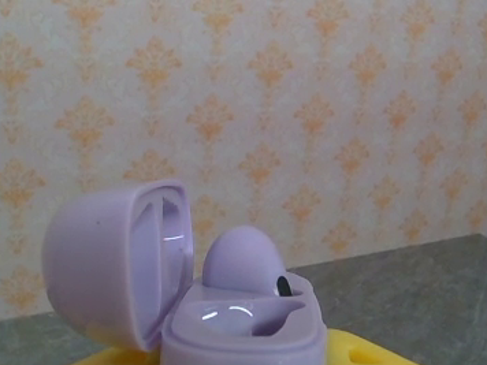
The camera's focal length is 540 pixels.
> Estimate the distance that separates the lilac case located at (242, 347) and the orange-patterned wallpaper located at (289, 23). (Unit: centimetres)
60.0 centimetres.
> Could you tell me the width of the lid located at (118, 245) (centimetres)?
1.9 centimetres.
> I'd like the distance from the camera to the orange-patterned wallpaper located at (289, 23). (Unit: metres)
0.626 metres.
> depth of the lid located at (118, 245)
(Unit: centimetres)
6.0 centimetres.
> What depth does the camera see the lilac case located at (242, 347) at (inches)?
2.3 inches.
